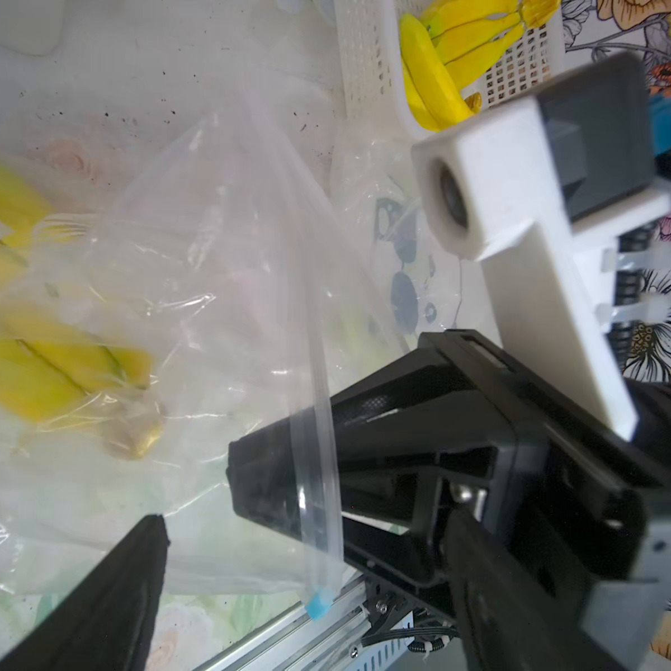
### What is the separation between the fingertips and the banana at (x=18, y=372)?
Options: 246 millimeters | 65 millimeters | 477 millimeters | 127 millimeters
246 millimeters

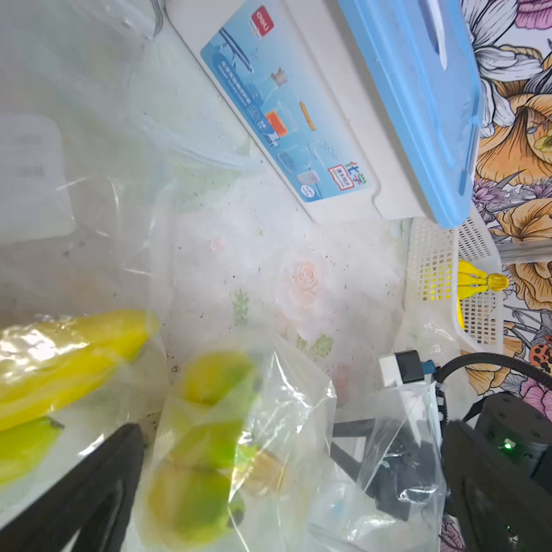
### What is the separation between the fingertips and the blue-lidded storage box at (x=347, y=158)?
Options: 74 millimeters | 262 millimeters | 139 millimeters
262 millimeters

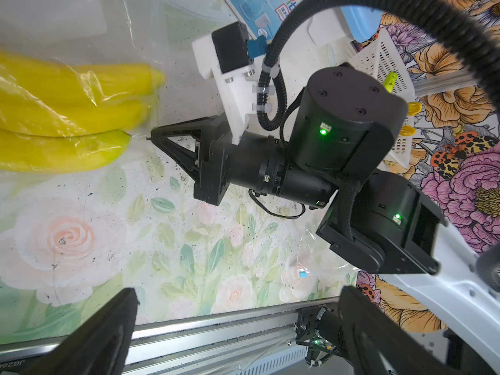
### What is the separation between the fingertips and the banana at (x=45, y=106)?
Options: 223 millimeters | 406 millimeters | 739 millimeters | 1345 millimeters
223 millimeters

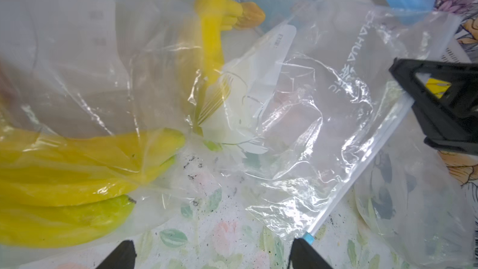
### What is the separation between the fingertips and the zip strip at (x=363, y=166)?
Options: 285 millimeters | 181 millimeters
181 millimeters

